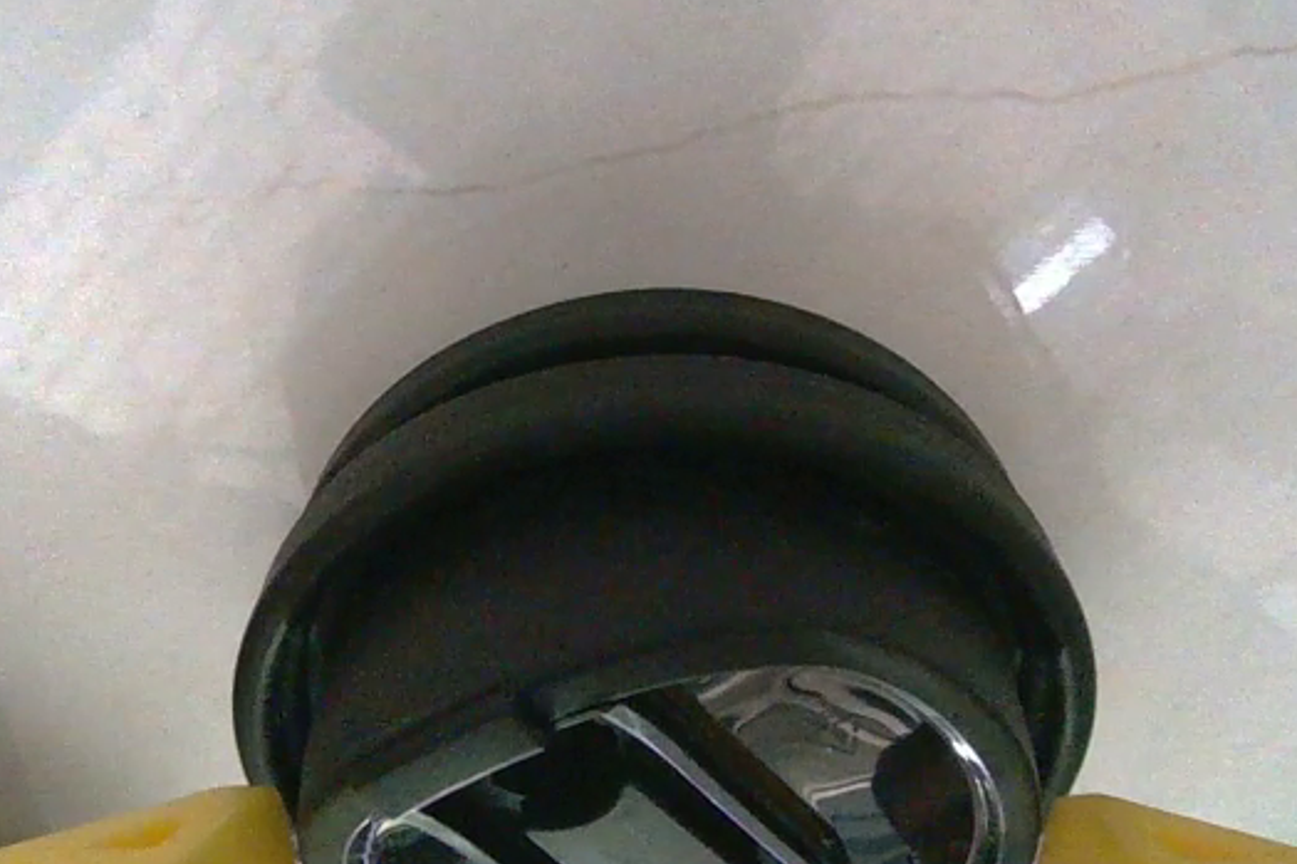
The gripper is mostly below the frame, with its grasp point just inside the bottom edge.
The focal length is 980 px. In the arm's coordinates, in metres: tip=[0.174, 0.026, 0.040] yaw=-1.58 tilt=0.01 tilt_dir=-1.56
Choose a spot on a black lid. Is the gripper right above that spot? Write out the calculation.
Black lid: at (659, 615)
Going straight down, the gripper lands at: (667, 838)
Error right in the picture ≈ -0.001 m
Error up in the picture ≈ 0.031 m
Picture right, in the arm's axes = (cos(yaw), sin(yaw)) = (cos(-1.58), sin(-1.58)) = (-0.009, -1.000)
Picture up, in the arm's axes = (-sin(yaw), cos(yaw)) = (1.000, -0.009)
Move = error right × picture right + error up × picture up = -0.001 × (-0.009, -1.000) + 0.031 × (1.000, -0.009) = (0.031, 0.001) m
Goal = tip + move = (0.174, 0.026) + (0.031, 0.001) = (0.205, 0.027) m
Distance to move = √(0.031² + 0.001²) = 0.031 m
Lined up (within 0.02 m)? 0.031 ≥ 0.02, so no
